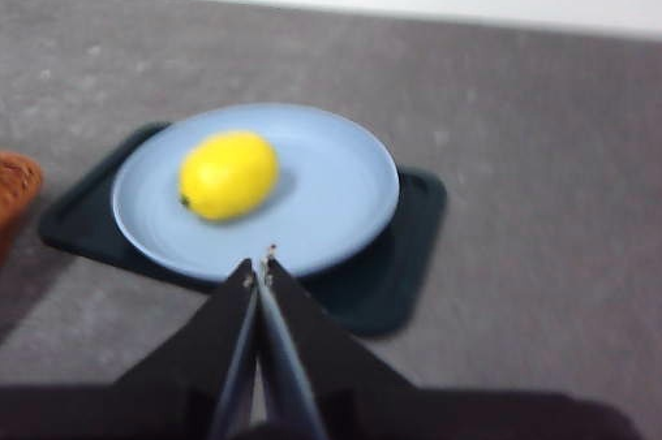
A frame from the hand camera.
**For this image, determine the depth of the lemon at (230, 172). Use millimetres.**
380 mm.

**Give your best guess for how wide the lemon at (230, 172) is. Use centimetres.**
6.8 cm.

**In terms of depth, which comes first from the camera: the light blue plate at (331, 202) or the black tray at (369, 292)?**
The black tray.

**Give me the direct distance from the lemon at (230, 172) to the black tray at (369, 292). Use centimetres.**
11.4 cm.

